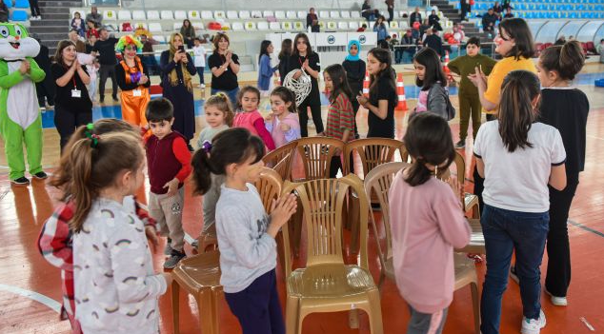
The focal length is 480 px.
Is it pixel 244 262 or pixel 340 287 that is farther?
pixel 340 287

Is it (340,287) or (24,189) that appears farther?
(24,189)

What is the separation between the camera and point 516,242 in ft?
7.75

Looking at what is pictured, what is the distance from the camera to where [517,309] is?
285 centimetres

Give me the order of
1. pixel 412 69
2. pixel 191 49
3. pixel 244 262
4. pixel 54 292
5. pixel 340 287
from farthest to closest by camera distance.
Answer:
pixel 412 69
pixel 191 49
pixel 54 292
pixel 340 287
pixel 244 262

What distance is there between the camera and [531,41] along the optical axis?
123 inches

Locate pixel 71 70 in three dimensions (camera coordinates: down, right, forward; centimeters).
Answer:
(-108, -258, 533)

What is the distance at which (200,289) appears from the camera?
2.34m

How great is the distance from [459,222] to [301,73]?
4.33 meters

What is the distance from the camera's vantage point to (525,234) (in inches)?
90.6

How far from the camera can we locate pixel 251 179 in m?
2.04

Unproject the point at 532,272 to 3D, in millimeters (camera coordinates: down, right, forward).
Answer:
(538, 1171, 2422)

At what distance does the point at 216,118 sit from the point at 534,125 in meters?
2.16

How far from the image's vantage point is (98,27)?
13441mm

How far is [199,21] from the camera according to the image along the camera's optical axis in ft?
55.6

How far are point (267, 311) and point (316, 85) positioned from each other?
5.06 metres

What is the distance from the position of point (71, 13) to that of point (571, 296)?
16.1 m

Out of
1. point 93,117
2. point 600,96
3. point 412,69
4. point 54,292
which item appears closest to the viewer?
point 54,292

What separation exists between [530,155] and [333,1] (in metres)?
19.4

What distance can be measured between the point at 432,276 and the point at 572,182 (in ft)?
4.20

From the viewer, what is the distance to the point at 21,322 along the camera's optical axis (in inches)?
114

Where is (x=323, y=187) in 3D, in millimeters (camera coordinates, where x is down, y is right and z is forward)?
(115, 118, 2621)
